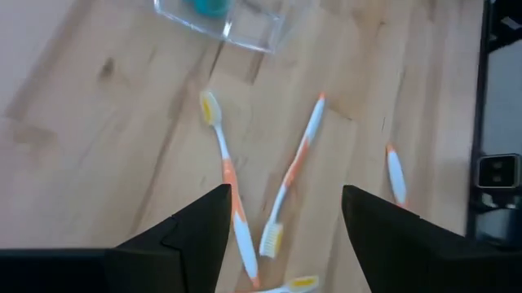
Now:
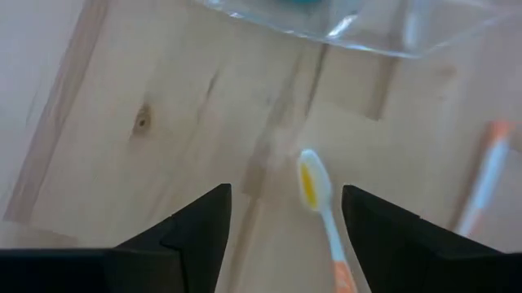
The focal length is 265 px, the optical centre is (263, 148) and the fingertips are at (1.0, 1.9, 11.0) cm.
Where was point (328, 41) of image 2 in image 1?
[223, 39]
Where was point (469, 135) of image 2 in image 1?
[306, 96]
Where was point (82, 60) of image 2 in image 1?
[70, 32]
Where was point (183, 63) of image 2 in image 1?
[135, 42]
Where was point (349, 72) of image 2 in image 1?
[236, 57]
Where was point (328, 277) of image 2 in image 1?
[218, 167]
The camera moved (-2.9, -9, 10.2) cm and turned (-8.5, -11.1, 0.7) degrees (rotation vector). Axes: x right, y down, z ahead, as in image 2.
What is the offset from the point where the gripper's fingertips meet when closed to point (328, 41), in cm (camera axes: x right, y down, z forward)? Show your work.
Match in image 1: (223, 39)
Lens distortion: small
Without the rotation = (223, 39) rotated by (8.5, 11.1, -0.7) degrees = (272, -9)
Disparity in x = 272 − 328 = -56 px
Pixels from centre = 272 − 263 = 9 px
Depth = (focal length × move right − pixels from centre × move ahead) ÷ disparity = (265 × (-2.9) − 9 × 10.2) ÷ (-56) = (-768.5 − 91.8) ÷ (-56) = -860.3 ÷ (-56) = 15.4 cm
Right of the camera = (x − centre x) × depth ÷ focal length = (328 − 263) × 15.4 ÷ 265 = 3.8 cm
Down from the camera = (y − centre y) × depth ÷ focal length = (41 − 148) × 15.4 ÷ 265 = -6.2 cm
From the fingertips = (right, down, depth) − fingertips = (3.8, -6.2, 15.4) − (1.0, 1.9, 11.0) = (2.8, -8.1, 4.4) cm
Would closing now pinch that exact spot? no
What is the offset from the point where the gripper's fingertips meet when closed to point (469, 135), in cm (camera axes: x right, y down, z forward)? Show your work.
Match in image 1: (306, 96)
Lens distortion: small
Without the rotation = (306, 96) rotated by (8.5, 11.1, -0.7) degrees = (363, 49)
Disparity in x = 363 − 469 = -106 px
Pixels from centre = 363 − 263 = 100 px
Depth = (focal length × move right − pixels from centre × move ahead) ÷ disparity = (265 × (-2.9) − 100 × 10.2) ÷ (-106) = (-768.5 − 1020) ÷ (-106) = -1788.5 ÷ (-106) = 16.9 cm
Right of the camera ≈ 13.3 cm
Down from the camera ≈ -0.9 cm
From the fingertips = (right, down, depth) − fingertips = (13.3, -0.9, 16.9) − (1.0, 1.9, 11.0) = (12.3, -2.8, 5.9) cm
Would closing now pinch that exact spot? no
